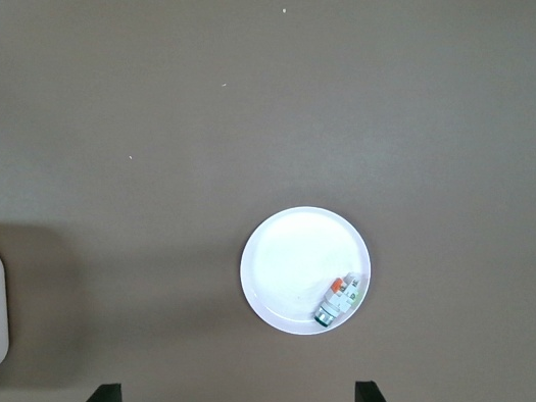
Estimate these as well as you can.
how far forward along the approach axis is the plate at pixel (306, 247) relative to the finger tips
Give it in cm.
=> about 41 cm
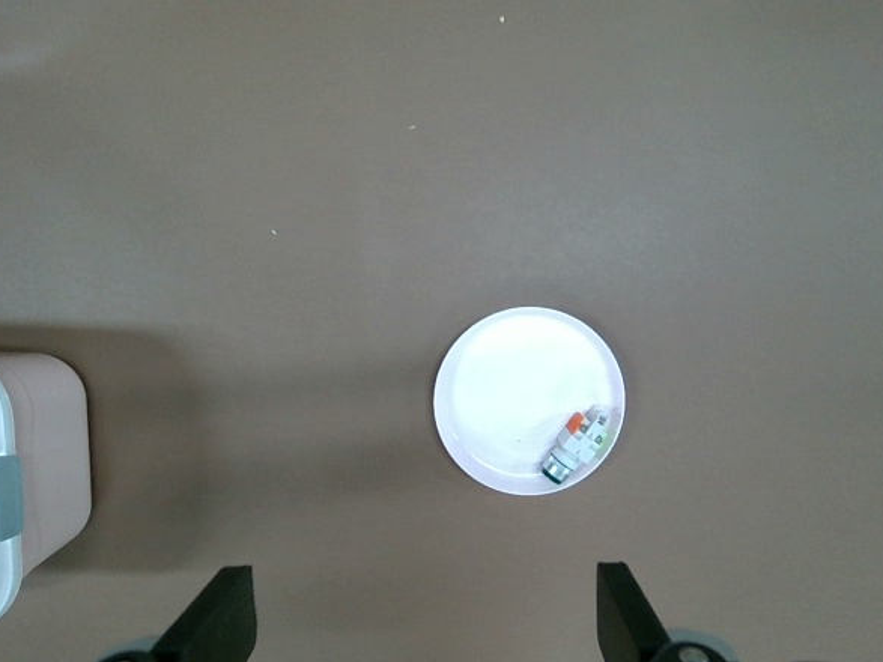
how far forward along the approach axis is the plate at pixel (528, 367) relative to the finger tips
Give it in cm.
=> about 41 cm
